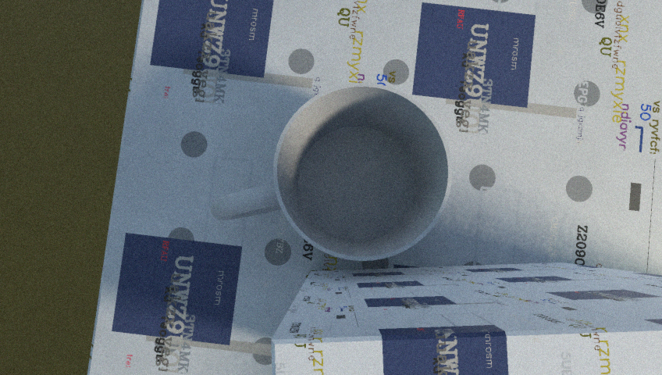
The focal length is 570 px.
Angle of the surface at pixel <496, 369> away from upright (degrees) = 90
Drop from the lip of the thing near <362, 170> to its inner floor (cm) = 6.8
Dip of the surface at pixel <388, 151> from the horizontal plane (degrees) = 0
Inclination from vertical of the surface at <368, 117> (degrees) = 5
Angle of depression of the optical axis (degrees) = 85
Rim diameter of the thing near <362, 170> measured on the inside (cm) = 7.5
